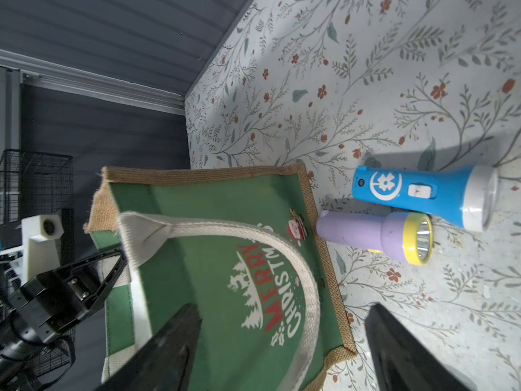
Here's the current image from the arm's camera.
The lateral correction needed for the blue flashlight at (419, 194) is to the right.
The gripper's remaining advance to be level with the blue flashlight at (419, 194) is 10.6 centimetres.
